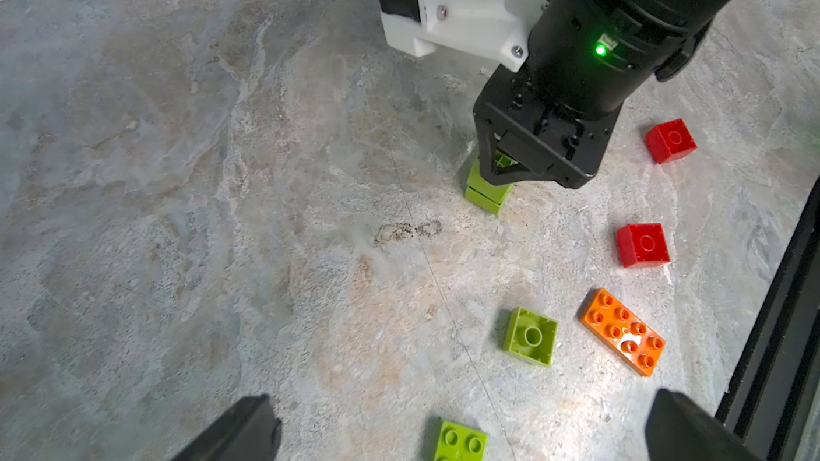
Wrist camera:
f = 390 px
Q1. Am I supposed to move up or down in my camera frame to point at the studs-up green brick at pixel [461, 450]?
A1. Down.

Q2. how far forward along the gripper's axis is the studs-up green brick at pixel [461, 450] relative to the finger tips
A2. 0.101 m.

